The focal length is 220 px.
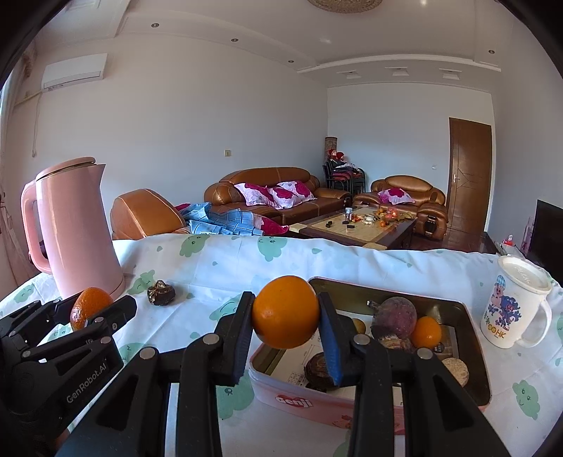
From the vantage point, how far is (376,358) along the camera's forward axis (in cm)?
6.3

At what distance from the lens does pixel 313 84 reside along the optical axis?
357.2cm

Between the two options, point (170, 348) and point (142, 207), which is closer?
point (170, 348)

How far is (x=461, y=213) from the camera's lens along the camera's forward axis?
2.987 metres

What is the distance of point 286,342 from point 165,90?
9.357ft

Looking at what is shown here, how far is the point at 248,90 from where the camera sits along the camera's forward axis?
2.618 metres

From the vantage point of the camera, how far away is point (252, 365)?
142 millimetres

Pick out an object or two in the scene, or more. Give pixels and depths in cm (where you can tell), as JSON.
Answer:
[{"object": "purple fruit", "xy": [394, 314], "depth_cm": 18.6}, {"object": "white lidded mug", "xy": [510, 302]}, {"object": "smoother orange fruit", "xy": [285, 311], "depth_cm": 9.9}, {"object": "pink tin box", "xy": [299, 400], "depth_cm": 12.4}]

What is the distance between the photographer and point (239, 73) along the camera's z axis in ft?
7.888

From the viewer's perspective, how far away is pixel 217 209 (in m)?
2.228

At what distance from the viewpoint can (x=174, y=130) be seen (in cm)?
205.1

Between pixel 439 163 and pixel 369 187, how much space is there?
1540 millimetres

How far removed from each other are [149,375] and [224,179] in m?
2.838

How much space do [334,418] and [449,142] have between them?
14.480ft

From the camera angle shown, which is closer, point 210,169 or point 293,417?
point 293,417

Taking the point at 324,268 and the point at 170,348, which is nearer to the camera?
the point at 170,348

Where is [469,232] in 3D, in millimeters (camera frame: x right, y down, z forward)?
(3481, -189, 2939)

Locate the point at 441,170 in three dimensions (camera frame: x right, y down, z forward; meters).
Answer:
(2.869, -1.308, 3.022)
